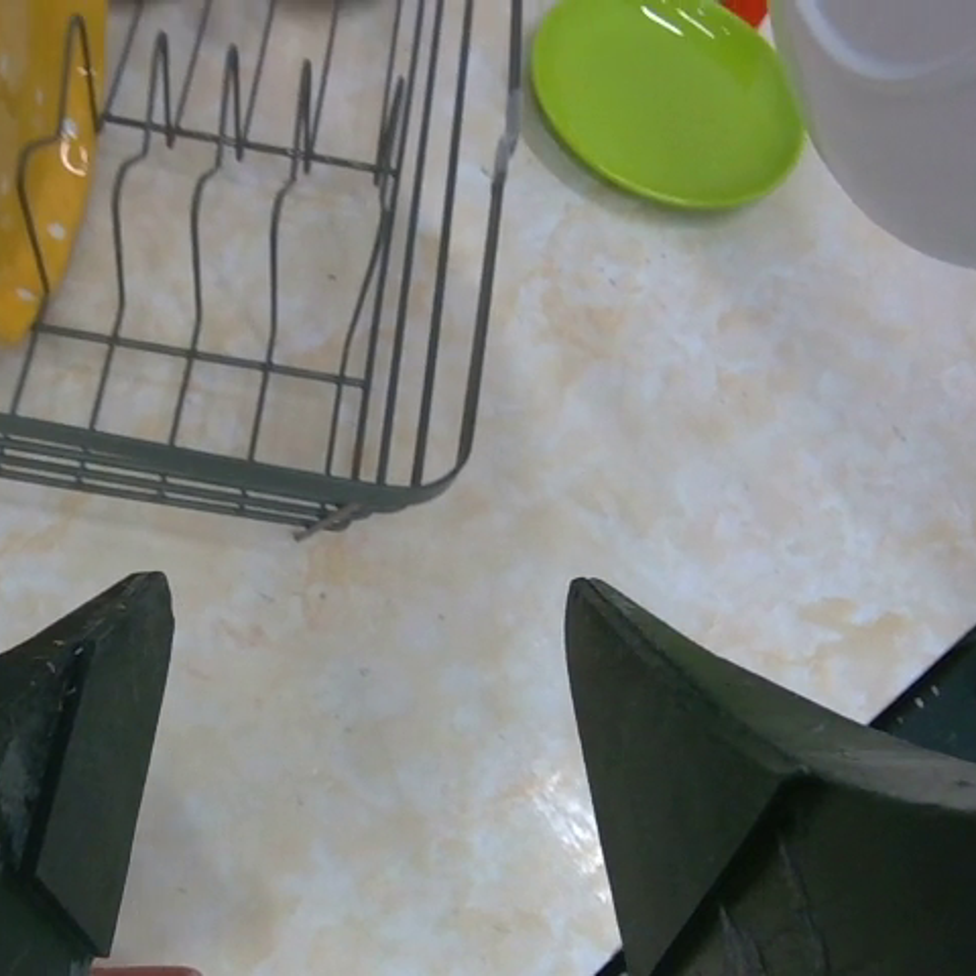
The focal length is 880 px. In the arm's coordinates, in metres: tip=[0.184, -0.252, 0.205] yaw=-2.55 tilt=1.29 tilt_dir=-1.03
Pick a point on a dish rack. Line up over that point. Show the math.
Dish rack: pixel (242, 375)
Going straight down, the gripper lands at: (275, 748)
Gap right in the image ≈ -0.021 m
Gap up in the image ≈ 0.152 m
Image right, in the arm's axes = (cos(yaw), sin(yaw)) = (cos(-2.55), sin(-2.55)) = (-0.830, -0.558)
Image up, in the arm's axes = (-sin(yaw), cos(yaw)) = (0.558, -0.830)
Move = gap right · image right + gap up · image up = -0.021 · (-0.830, -0.558) + 0.152 · (0.558, -0.830) = (0.102, -0.114) m
Target = tip + move = (0.184, -0.252) + (0.102, -0.114) = (0.286, -0.366) m
Length of the move = √(0.102² + (-0.114)²) = 0.153 m
Lined up already (within 0.02 m)? 0.153 ≥ 0.02, so no
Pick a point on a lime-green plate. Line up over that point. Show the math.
Lime-green plate: pixel (661, 90)
Going straight down, the gripper lands at: (275, 748)
Gap right in the image ≈ 0.191 m
Gap up in the image ≈ 0.345 m
Image right, in the arm's axes = (cos(yaw), sin(yaw)) = (cos(-2.55), sin(-2.55)) = (-0.830, -0.558)
Image up, in the arm's axes = (-sin(yaw), cos(yaw)) = (0.558, -0.830)
Move = gap right · image right + gap up · image up = 0.191 · (-0.830, -0.558) + 0.345 · (0.558, -0.830) = (0.034, -0.393) m
Target = tip + move = (0.184, -0.252) + (0.034, -0.393) = (0.218, -0.645) m
Length of the move = √(0.034² + (-0.393)²) = 0.394 m
Lined up already (within 0.02 m)? 0.394 ≥ 0.02, so no
